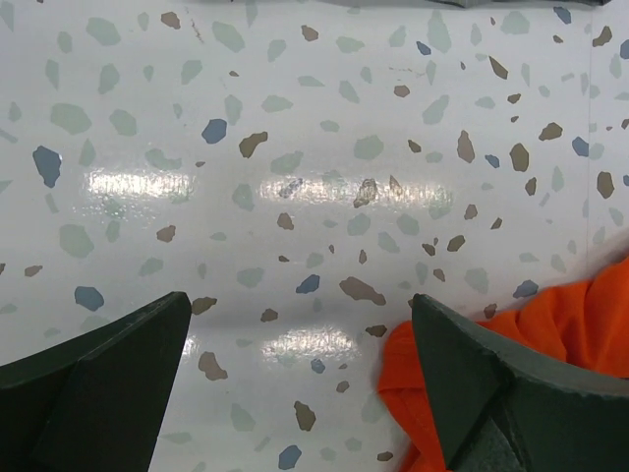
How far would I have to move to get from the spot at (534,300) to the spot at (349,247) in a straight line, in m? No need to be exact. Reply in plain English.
About 0.13 m apart.
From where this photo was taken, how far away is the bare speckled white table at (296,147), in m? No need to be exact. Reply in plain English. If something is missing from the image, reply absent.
Depth: 0.23 m.
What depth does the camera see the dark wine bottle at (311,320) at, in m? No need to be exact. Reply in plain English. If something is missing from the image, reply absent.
absent
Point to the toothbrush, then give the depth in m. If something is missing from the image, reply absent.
absent
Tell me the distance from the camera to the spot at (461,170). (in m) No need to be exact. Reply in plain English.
0.25 m.
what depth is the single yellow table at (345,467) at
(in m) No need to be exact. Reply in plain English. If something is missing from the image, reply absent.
absent
